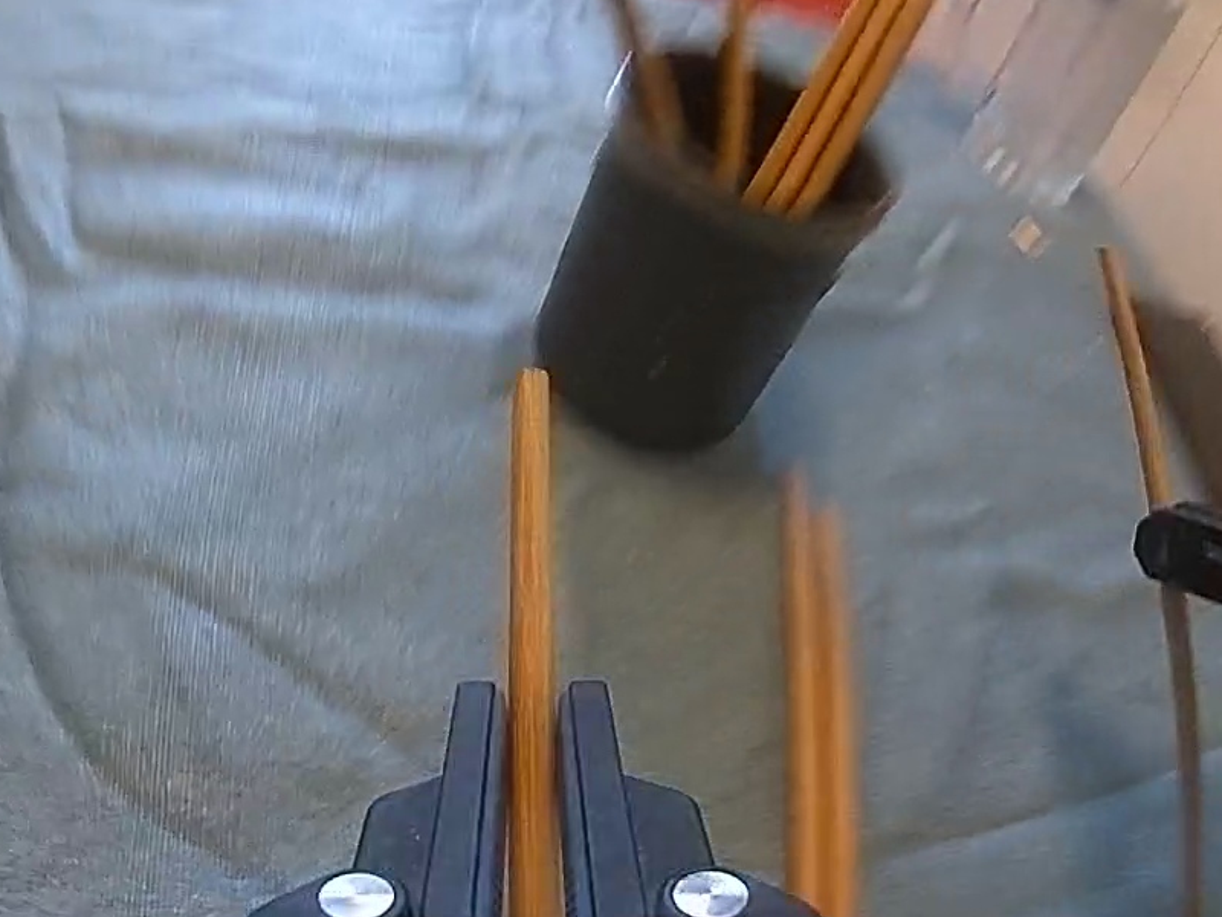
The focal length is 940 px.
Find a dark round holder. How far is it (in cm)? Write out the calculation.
Location: (680, 294)
Edges: (583, 199), (803, 326)
Apparent size = sqrt((803 - 583)^2 + (326 - 199)^2) = 254 px
Real size: about 7.1 cm
Depth = focal length * real size / apparent size = 940 * 7.1 / 254 = 26.3 cm
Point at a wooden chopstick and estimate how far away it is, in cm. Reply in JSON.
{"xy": [536, 908], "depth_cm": 11.3}
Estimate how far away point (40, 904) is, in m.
0.171
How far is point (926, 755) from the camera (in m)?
0.249
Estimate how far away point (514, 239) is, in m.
0.343
